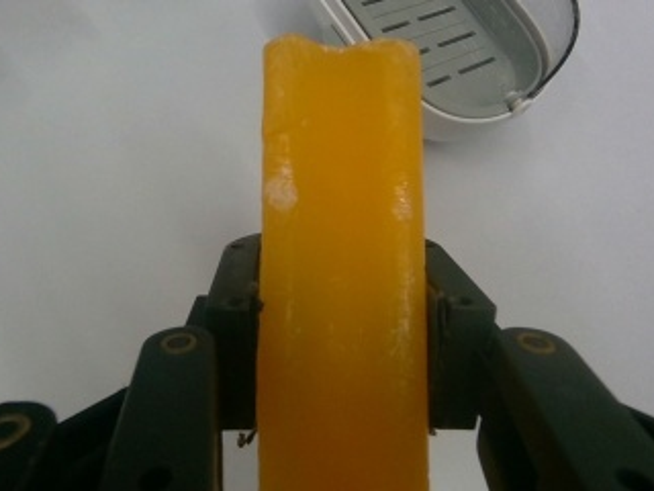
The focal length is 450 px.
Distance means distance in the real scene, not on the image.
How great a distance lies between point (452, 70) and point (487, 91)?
0.058 feet

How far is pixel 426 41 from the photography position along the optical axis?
0.204 m

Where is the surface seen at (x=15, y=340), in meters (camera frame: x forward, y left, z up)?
(0.201, 0.150, -0.046)

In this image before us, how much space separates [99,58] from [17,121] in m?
0.055

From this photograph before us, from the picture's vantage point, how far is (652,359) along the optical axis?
22.0 centimetres

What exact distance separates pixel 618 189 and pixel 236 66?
209mm

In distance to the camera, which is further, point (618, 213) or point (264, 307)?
point (618, 213)

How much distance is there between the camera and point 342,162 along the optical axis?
8.1 cm

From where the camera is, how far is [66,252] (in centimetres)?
21.1

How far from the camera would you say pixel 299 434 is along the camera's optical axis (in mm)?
77

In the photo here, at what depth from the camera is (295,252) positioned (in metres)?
0.079

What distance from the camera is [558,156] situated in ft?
0.786

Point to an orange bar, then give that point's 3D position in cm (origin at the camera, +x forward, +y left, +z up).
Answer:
[340,266], at (7.9, -0.2, -0.4)

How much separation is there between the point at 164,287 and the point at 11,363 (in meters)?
0.080

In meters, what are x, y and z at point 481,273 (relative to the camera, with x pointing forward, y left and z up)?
(0.223, -0.075, -0.014)

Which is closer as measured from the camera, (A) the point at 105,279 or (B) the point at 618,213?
(A) the point at 105,279

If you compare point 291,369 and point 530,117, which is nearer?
point 291,369

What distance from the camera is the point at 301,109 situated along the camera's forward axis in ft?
0.269
